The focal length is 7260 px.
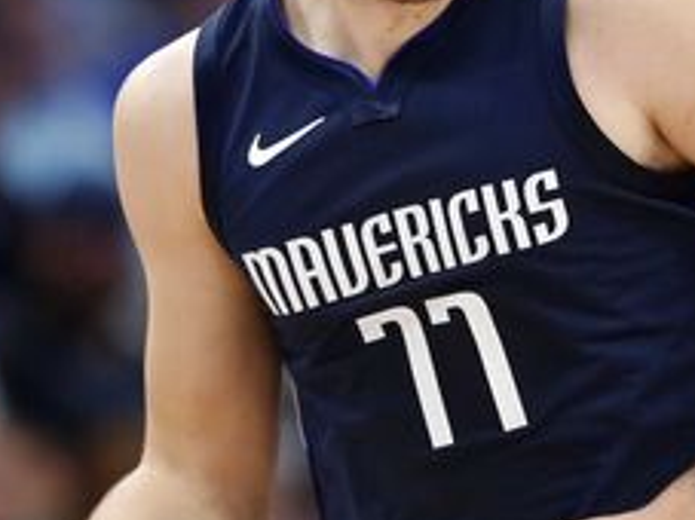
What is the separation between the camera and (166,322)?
39.9ft

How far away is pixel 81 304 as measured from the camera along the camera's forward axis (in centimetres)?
2452

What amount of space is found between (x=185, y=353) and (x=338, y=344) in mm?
621

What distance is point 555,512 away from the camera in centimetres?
1124

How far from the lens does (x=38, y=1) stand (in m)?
27.1

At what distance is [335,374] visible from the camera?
1161 centimetres

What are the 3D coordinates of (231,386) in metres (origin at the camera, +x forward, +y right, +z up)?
(12.18, -0.20, -0.21)

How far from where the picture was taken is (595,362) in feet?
36.8

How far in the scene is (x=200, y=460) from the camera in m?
12.2

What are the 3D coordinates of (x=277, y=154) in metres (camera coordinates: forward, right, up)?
(11.58, -0.11, 0.17)

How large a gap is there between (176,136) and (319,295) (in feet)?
1.70

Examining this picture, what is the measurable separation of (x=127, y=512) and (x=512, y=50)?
49.6 inches

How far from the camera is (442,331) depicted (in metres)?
11.3

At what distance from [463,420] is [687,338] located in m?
0.37

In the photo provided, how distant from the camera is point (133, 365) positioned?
969 inches

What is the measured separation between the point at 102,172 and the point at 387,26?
14884 millimetres

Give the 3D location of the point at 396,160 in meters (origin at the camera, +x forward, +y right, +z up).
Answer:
(11.35, 0.08, 0.16)

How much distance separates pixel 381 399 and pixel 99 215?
13.2m
